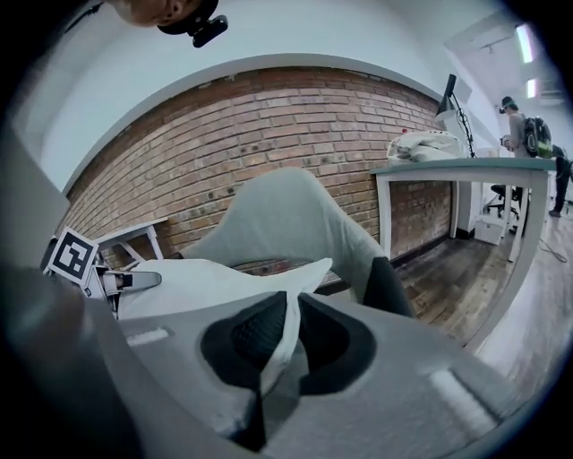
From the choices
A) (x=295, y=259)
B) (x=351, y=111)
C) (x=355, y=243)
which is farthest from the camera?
(x=351, y=111)

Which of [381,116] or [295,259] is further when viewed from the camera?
[381,116]

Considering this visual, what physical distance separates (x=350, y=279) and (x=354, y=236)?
0.284 feet

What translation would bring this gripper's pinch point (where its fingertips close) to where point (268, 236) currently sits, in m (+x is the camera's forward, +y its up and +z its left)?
(0.293, 0.023, 0.052)

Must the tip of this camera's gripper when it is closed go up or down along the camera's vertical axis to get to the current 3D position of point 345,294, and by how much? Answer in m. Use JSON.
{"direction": "down", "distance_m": 0.410}

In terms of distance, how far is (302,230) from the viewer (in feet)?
1.116

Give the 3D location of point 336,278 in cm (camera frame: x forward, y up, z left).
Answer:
(83.2, -34.5, -32.0)

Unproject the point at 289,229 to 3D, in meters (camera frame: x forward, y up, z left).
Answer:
(0.363, -0.008, -0.005)

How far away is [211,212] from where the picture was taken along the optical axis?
2.156 feet

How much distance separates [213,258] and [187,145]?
635 mm

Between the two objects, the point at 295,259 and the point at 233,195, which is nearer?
the point at 295,259

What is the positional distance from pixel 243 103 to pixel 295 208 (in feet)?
2.242

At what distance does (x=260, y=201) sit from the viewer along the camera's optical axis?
0.391m

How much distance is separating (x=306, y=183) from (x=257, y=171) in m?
0.414

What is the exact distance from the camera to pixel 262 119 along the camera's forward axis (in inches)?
22.92

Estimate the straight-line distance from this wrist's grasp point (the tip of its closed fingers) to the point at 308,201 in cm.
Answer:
24.3

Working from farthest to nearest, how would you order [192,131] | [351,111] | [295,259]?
[351,111] > [192,131] > [295,259]

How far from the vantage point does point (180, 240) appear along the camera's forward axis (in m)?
0.669

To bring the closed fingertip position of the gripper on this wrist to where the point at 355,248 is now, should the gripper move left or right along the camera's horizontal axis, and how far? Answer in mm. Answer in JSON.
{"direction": "right", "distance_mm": 118}

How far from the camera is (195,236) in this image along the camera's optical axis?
674 millimetres

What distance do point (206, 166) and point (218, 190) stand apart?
14.4 centimetres

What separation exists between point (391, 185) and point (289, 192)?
79.4 cm

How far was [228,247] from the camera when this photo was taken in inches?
16.07

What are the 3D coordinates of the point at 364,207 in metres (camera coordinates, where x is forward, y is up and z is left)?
(0.747, 0.112, -0.465)

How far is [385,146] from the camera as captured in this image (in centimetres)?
67.7

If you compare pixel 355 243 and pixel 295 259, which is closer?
pixel 355 243

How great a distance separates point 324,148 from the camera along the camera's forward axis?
0.649 meters
